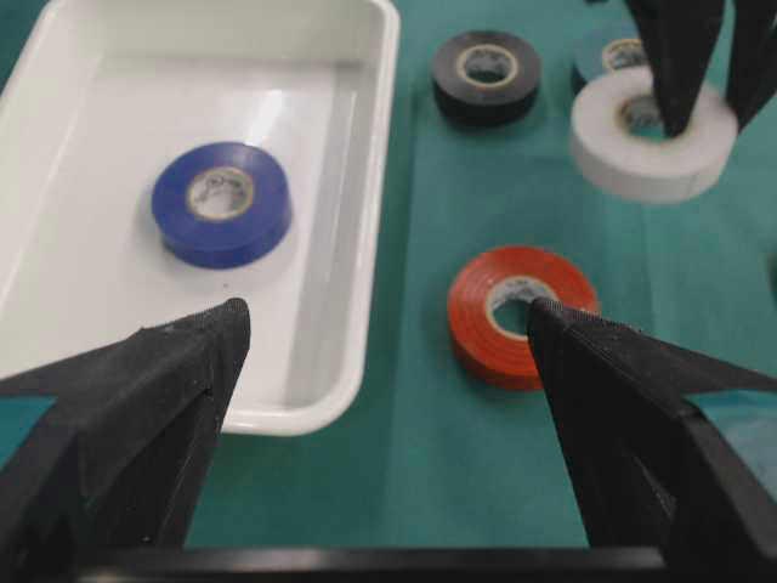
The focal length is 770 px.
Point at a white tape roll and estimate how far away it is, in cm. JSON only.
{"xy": [640, 169], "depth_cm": 29.8}
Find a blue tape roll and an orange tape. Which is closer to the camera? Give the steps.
Blue tape roll: pixel (220, 205), depth: about 43.3 cm
Orange tape: pixel (505, 273), depth: about 39.2 cm
Compare the depths: 39.2 < 43.3
Closer to the camera: orange tape
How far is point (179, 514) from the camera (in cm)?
13.0
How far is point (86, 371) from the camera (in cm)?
11.5
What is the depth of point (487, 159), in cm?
45.7
